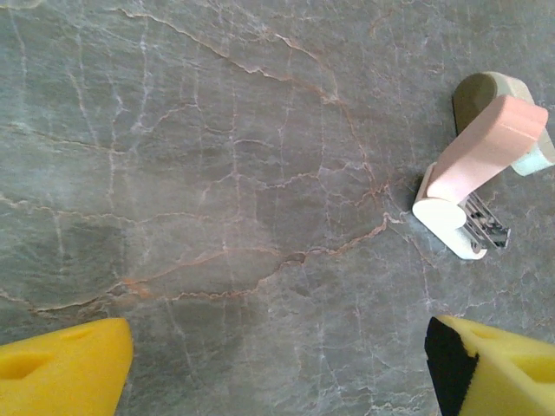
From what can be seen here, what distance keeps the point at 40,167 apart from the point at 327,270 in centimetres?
11.6

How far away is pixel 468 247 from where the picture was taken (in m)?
0.192

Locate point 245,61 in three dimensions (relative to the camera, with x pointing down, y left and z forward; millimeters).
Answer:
(-64, 12, 146)

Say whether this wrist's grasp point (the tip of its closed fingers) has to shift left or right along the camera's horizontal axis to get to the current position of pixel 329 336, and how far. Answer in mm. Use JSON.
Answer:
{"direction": "right", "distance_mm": 24}

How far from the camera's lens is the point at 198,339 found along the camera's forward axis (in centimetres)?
12.3

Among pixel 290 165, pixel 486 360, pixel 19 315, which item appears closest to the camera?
pixel 486 360

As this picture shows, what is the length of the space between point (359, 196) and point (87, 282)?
0.122 metres

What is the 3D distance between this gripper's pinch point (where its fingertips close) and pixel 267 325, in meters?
0.045

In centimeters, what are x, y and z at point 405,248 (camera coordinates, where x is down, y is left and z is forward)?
(2.1, -7.0, 18.0)

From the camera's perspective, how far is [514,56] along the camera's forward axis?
0.266 meters

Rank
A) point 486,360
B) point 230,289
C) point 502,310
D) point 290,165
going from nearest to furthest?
1. point 486,360
2. point 230,289
3. point 290,165
4. point 502,310

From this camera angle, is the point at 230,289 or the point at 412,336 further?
the point at 412,336

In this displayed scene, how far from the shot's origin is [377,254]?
0.558 feet

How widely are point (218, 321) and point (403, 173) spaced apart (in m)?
0.125

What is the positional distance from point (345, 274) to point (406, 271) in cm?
4.1

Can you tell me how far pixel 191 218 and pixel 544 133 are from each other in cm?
19.8

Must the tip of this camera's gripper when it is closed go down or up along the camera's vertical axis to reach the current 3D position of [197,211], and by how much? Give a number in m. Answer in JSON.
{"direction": "up", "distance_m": 0.034}

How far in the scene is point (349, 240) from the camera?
0.162 meters

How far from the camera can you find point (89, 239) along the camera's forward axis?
0.362ft

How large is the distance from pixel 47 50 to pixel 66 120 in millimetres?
23

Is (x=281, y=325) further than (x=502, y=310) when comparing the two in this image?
No

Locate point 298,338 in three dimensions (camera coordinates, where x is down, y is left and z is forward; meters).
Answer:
(0.055, -0.011, 0.143)

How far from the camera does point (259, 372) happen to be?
0.133m

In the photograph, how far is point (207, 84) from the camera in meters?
0.137

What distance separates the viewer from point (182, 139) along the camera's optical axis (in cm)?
12.9

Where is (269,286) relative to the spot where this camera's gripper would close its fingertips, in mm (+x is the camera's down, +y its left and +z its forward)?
(-3, 3, 46)
